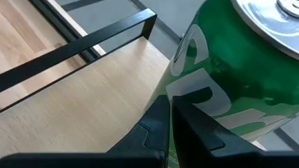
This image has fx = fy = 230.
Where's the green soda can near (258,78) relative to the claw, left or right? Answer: right
